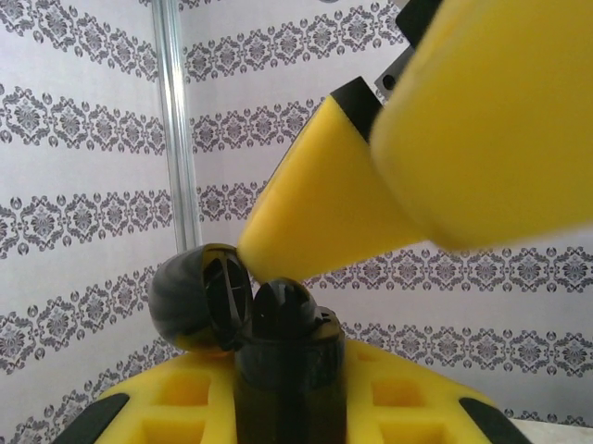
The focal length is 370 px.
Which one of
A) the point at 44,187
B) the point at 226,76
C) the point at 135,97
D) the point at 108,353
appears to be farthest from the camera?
the point at 226,76

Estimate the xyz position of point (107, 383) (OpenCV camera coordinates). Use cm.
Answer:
(-27.4, 23.7, 54.0)

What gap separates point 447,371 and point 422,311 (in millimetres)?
111

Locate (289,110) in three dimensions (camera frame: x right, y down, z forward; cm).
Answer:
(-0.1, -20.3, 64.4)

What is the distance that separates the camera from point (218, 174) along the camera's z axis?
2.312ft

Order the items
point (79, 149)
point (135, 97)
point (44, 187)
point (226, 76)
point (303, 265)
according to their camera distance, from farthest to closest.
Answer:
point (226, 76), point (135, 97), point (79, 149), point (44, 187), point (303, 265)

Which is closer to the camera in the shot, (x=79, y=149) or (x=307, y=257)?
(x=307, y=257)

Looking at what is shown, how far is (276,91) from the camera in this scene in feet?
2.122

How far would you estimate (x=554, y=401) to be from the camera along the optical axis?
565mm

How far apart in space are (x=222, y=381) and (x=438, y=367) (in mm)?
649

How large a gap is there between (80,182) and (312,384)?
0.562 metres

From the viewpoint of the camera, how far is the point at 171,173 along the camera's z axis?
0.707 meters

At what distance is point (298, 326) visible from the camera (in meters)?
0.062

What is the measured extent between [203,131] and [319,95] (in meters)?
0.235

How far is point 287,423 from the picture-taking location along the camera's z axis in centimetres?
5.6

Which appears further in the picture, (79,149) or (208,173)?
(208,173)

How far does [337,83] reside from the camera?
61.2 cm

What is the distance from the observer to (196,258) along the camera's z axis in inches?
2.60

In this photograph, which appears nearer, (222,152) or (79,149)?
(79,149)

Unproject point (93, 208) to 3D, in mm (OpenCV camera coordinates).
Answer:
(-294, -25, 539)

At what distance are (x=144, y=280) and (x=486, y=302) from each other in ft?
1.878

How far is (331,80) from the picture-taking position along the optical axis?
0.614 meters

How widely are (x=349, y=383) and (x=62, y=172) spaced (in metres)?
0.546
